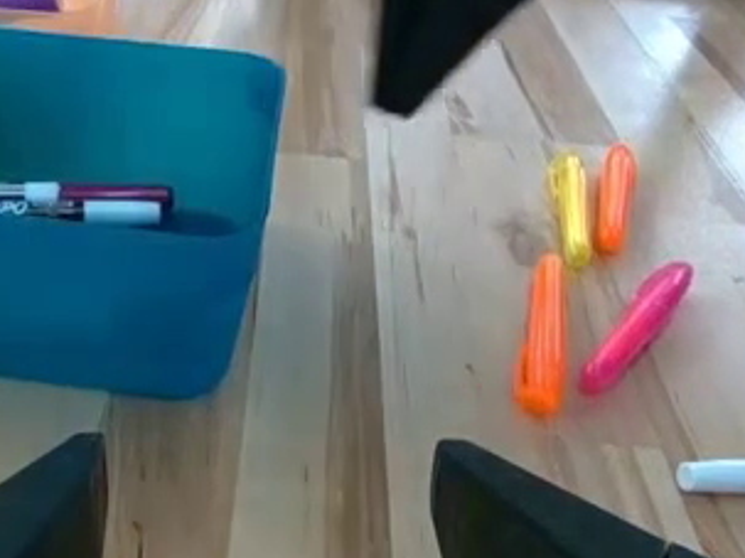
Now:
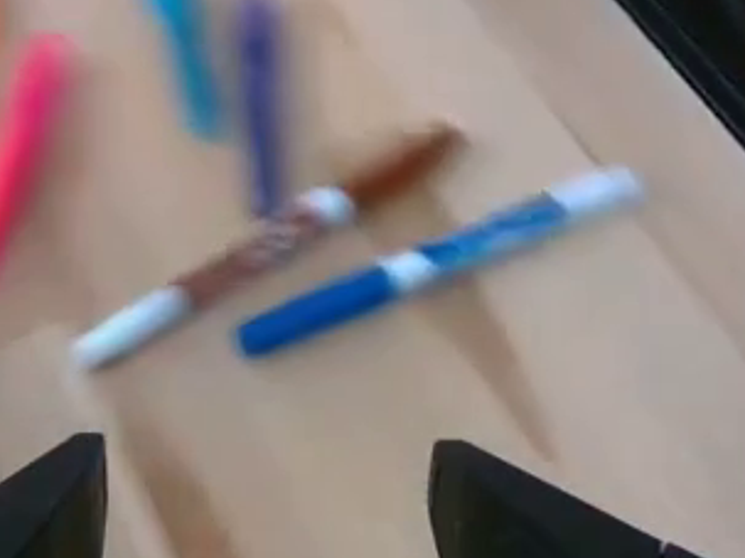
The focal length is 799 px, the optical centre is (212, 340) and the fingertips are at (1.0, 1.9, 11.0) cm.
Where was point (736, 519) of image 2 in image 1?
out of view
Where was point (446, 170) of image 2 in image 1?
out of view
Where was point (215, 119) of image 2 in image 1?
out of view
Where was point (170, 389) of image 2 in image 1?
out of view
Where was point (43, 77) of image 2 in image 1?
[669, 288]
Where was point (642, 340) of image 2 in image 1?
out of view
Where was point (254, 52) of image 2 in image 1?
out of view
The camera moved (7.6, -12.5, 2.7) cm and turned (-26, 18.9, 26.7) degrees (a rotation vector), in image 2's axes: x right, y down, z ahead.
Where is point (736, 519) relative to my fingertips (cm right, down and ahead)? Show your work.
In image 1: out of view, so can't triangulate
Depth by eye ≈ 21.7 cm
Right of the camera ≈ 14.4 cm
Down from the camera ≈ 4.9 cm
From the fingertips = (right, down, depth) - fingertips = (14.4, 4.9, 21.7) - (1.0, 1.9, 11.0) = (13.4, 3.0, 10.7) cm
Would closing now pinch that exact spot? no
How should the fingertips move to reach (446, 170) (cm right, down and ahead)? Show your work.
In image 1: out of view, so can't triangulate
Depth by eye ≈ 26.0 cm
Right of the camera = (x - centre x) × depth / focal length = (446 - 212) × 26.0 / 799 = 7.6 cm
Down from the camera = (y - centre y) × depth / focal length = (170 - 340) × 26.0 / 799 = -5.5 cm
From the fingertips = (right, down, depth) - fingertips = (7.6, -5.5, 26.0) - (1.0, 1.9, 11.0) = (6.6, -7.4, 15.0) cm
Would closing now pinch that exact spot? no
